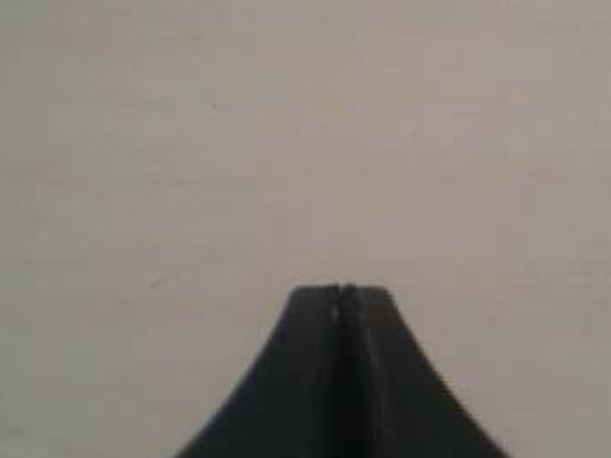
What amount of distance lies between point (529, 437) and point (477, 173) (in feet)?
0.544

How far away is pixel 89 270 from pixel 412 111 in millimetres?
216

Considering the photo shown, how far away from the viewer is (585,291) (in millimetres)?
397

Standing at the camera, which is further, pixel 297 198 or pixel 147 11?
pixel 147 11

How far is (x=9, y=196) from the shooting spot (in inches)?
16.64

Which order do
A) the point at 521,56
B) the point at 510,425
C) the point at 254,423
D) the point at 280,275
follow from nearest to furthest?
the point at 254,423
the point at 510,425
the point at 280,275
the point at 521,56

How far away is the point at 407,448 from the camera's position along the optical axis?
0.080m

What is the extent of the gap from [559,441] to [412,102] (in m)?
0.240

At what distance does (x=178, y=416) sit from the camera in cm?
33.2

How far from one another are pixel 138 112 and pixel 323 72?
12.1 centimetres

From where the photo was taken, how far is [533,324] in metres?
0.378

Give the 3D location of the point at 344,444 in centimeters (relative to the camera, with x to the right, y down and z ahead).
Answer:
(0.5, 2.5, 10.4)

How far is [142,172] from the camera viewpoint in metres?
0.443

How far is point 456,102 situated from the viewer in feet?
1.698

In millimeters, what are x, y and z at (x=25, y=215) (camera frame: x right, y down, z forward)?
(-131, -7, 412)

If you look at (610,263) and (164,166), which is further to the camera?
(164,166)

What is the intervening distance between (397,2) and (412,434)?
57.4 centimetres

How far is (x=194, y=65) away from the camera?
0.530 meters

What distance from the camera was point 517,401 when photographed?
34.7cm

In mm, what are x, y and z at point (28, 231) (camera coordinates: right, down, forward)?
(-127, 0, 405)

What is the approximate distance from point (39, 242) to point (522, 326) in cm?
21.8

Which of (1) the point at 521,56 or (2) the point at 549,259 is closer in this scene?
(2) the point at 549,259

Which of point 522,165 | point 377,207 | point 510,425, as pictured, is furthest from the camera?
point 522,165
